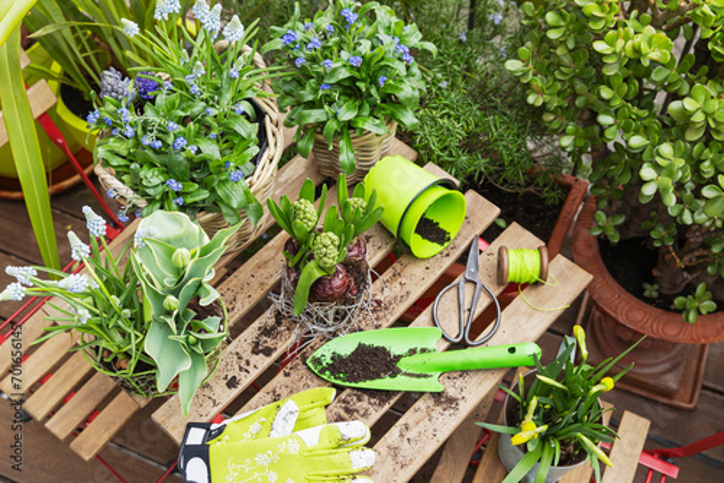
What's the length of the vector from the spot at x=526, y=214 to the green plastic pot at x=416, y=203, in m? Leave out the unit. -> 0.37
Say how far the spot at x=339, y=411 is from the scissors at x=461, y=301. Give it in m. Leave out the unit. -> 0.22
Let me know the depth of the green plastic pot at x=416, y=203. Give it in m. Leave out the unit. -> 1.23
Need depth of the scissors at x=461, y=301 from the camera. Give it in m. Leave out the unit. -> 1.26
